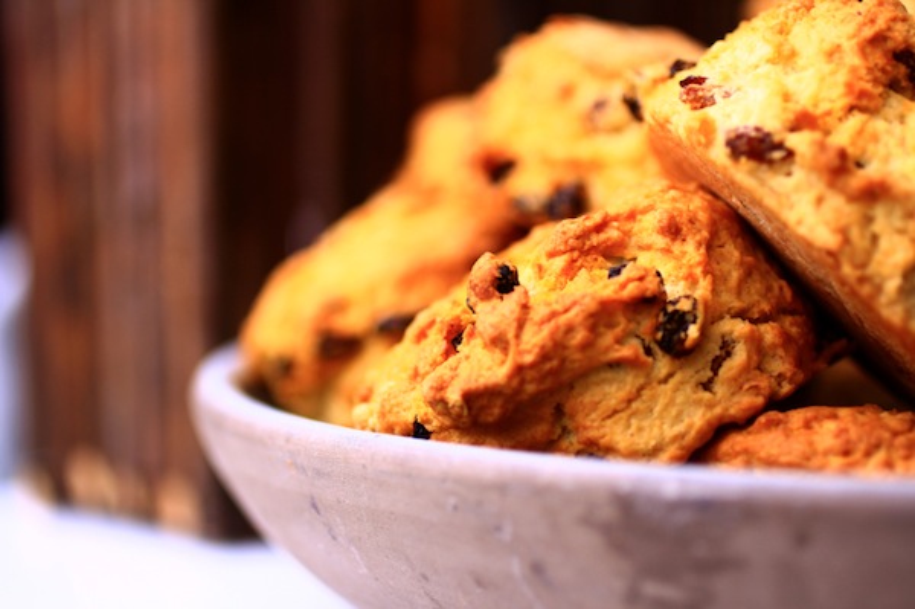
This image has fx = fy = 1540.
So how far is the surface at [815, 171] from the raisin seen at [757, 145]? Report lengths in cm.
1.0 centimetres
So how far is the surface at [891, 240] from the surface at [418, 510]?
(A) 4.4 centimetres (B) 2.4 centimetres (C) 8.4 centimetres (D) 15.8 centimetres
(C) 8.4 centimetres
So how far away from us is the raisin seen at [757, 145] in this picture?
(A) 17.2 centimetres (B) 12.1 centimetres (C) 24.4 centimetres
(C) 24.4 centimetres
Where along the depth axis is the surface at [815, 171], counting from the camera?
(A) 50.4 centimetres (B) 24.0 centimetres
(B) 24.0 centimetres
